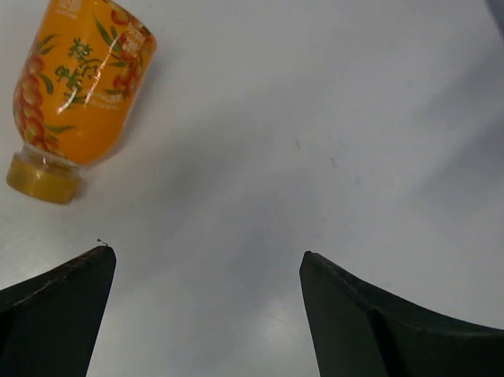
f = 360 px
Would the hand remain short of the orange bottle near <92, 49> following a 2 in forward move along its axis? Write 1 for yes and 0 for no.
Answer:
1
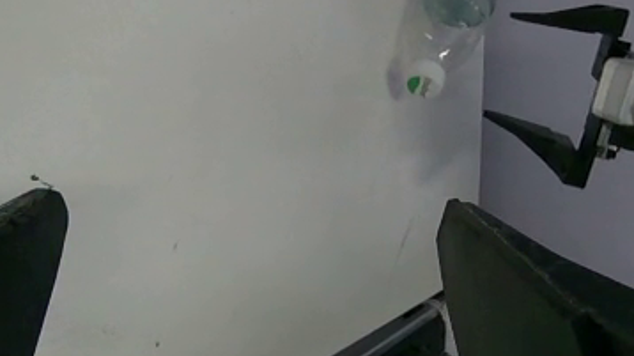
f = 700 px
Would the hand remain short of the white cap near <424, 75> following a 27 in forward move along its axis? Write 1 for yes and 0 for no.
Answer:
0
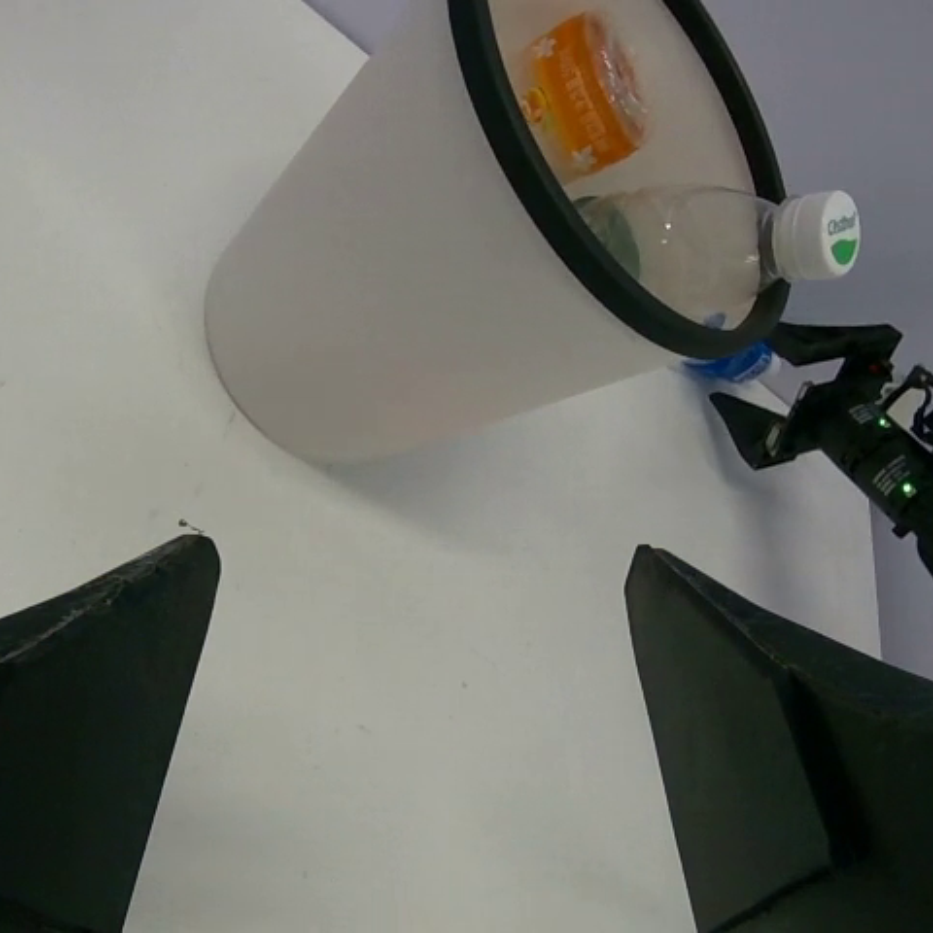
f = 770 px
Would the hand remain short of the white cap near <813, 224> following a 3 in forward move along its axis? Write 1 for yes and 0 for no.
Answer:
1
